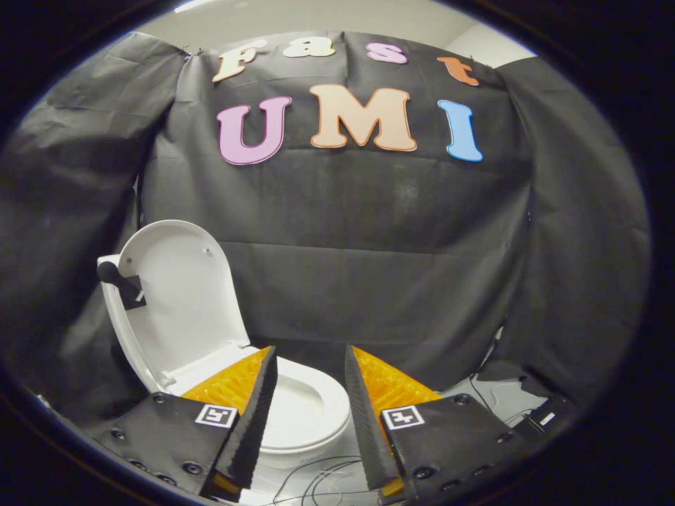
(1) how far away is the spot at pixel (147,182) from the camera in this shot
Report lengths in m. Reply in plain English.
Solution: I'd say 0.677 m.
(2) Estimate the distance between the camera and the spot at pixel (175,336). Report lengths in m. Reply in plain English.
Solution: Its depth is about 0.415 m.
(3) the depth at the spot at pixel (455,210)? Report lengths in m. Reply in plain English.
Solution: About 0.710 m.
